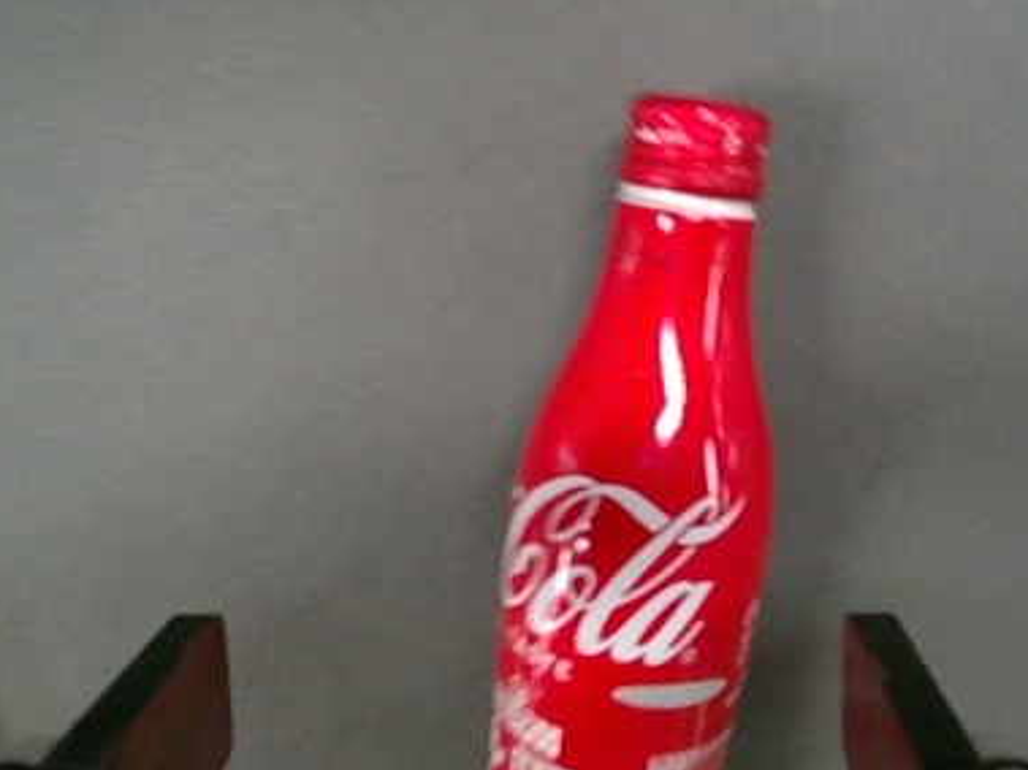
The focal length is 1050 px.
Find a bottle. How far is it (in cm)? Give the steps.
Location: (641, 497)
Endpoints: (510, 501), (768, 536)
Size in pixels = sqrt((768 - 510)^2 + (536 - 501)^2) = 260 px
True size ≈ 4.9 cm
Depth = focal length * true size / size in pixels = 1050 * 4.9 / 260 = 19.8 cm
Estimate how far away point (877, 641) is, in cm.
12.9
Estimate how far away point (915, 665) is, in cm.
12.0
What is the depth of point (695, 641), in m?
0.187
